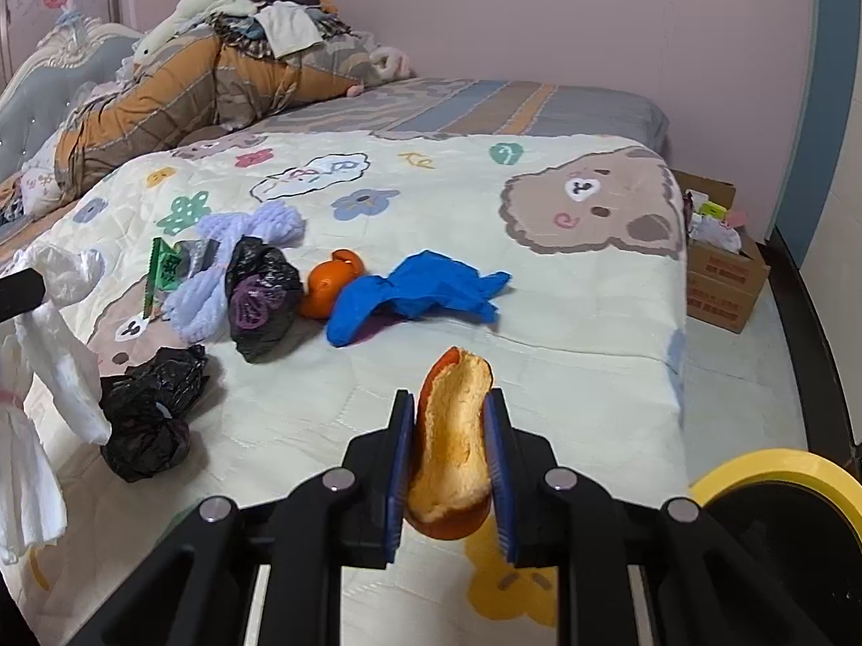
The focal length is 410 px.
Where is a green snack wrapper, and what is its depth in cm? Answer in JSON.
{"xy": [165, 268], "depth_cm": 28.4}
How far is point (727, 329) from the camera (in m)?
1.096
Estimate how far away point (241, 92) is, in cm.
107.9
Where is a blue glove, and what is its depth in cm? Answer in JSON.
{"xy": [414, 295], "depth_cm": 26.9}
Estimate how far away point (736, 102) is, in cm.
112.5
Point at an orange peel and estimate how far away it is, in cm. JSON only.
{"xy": [330, 286], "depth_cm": 30.0}
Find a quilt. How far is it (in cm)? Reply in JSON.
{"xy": [580, 292], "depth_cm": 30.0}
